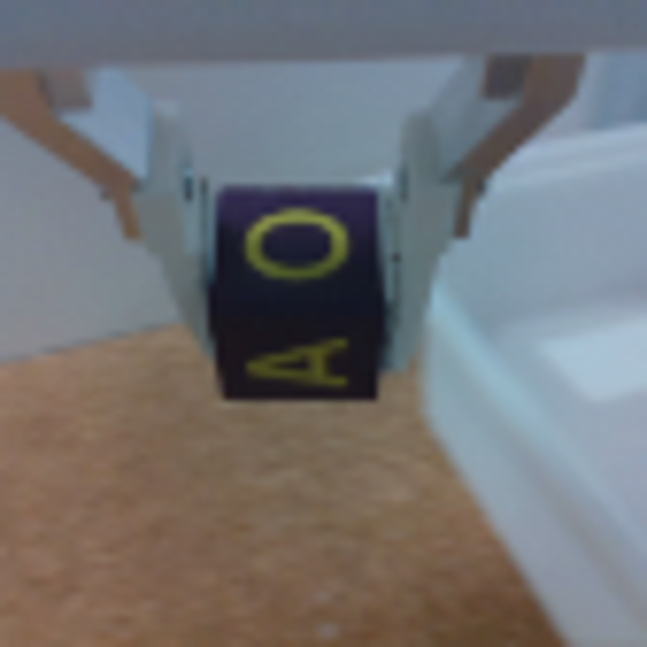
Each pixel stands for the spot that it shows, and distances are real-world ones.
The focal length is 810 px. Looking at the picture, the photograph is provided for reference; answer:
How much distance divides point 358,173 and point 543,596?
10.18 inches

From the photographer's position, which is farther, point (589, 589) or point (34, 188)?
point (34, 188)

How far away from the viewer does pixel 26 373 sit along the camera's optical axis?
453mm

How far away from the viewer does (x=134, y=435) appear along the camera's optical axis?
0.413 m

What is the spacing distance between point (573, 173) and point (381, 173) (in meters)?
0.123

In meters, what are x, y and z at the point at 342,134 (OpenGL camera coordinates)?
(0.006, 0.108, -0.460)

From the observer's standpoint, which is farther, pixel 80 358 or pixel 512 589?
pixel 80 358

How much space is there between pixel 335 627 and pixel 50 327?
24.0cm

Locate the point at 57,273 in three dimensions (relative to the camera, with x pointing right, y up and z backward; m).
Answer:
(-0.149, 0.028, -0.442)

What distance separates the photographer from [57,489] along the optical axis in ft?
1.271

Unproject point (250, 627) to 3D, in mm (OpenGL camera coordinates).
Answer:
(-32, -121, -325)

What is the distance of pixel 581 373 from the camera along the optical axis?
38.9cm

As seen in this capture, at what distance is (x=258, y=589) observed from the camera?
34.0cm

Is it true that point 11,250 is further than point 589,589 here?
Yes

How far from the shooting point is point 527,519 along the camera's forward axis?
0.307 m

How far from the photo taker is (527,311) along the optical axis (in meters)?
0.423

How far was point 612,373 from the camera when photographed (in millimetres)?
388

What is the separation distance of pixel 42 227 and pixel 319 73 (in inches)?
6.60

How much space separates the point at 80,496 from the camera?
0.384 metres
